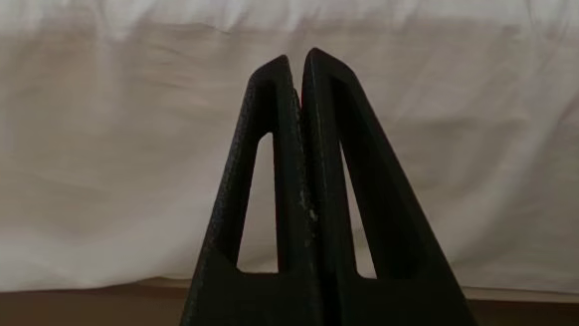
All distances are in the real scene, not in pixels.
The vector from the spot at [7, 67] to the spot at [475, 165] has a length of 28.9 centimeters.
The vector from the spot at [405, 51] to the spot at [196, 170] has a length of 14.8 centimeters.
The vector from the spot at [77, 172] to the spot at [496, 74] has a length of 26.8 centimeters.
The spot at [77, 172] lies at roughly 41.9 centimeters from the camera.
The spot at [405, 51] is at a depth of 36.3 centimeters.
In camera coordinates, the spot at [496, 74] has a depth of 36.9 centimeters.
